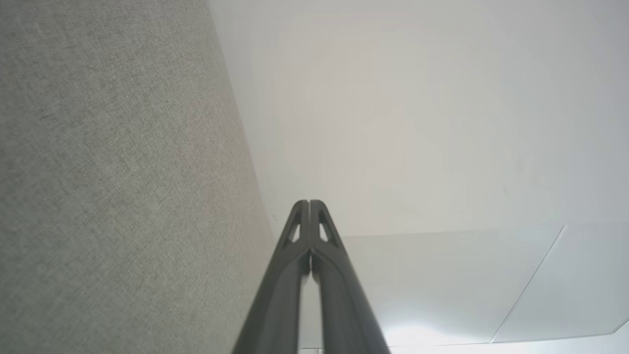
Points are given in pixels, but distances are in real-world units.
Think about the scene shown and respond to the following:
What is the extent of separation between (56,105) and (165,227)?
0.108m

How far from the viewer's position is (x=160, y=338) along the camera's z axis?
192 millimetres

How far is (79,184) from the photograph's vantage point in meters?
0.134

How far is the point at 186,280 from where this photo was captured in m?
0.223

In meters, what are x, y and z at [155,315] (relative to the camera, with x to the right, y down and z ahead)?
(-0.116, 0.101, 0.188)

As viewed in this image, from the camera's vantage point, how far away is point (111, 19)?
15.5 centimetres

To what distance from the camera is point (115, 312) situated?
15.5 cm

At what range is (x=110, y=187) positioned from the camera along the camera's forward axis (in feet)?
0.499

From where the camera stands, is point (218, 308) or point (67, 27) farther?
point (218, 308)

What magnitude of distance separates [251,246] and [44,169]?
29.0 cm

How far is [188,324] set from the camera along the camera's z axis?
0.225m

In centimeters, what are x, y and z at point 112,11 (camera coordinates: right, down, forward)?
(-13.3, -10.8, 15.6)

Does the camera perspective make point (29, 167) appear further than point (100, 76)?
No

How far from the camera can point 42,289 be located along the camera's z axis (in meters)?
0.116

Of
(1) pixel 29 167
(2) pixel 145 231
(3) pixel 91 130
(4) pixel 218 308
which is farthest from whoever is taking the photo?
(4) pixel 218 308

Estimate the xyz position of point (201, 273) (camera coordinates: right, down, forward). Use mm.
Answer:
(-107, 91, 245)

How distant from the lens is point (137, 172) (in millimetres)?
173

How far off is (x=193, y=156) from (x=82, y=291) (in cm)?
13.4

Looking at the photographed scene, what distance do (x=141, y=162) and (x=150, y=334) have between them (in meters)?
0.123

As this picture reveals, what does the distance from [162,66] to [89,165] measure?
0.351ft

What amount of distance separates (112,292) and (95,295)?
0.037ft

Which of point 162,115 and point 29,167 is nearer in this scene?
point 29,167

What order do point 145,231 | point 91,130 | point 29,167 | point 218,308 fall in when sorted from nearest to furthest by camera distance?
point 29,167 → point 91,130 → point 145,231 → point 218,308
